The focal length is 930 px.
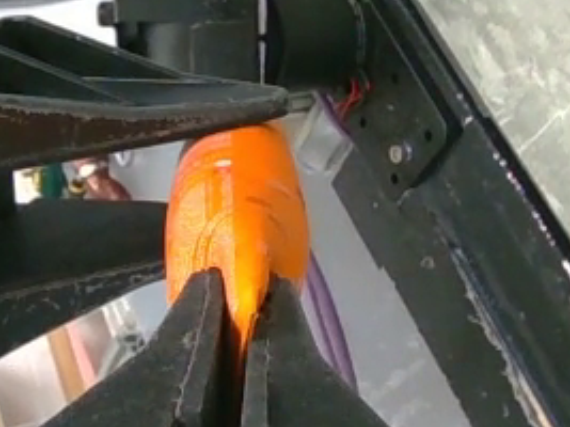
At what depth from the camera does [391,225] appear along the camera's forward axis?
0.540 metres

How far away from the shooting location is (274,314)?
119 mm

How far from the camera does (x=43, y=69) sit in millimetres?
224

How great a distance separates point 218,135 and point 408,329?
0.350 metres

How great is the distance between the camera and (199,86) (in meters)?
0.239

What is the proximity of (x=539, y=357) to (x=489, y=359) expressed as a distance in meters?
0.031

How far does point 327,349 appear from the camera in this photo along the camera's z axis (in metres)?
0.611

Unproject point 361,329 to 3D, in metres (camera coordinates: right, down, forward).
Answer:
(0.048, 0.072, 0.585)

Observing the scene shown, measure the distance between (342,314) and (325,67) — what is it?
0.171m

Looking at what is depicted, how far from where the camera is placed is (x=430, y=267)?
518 millimetres

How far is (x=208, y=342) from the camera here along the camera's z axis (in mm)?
108

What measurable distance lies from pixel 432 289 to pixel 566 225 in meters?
0.103

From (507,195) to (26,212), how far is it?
0.277 metres

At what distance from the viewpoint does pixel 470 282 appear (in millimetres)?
493

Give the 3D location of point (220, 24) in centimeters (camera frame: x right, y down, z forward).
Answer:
(-3.1, -9.3, 45.0)

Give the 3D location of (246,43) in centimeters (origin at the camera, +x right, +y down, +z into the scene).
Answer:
(-1.9, -8.5, 46.0)

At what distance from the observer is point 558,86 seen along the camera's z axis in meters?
0.426
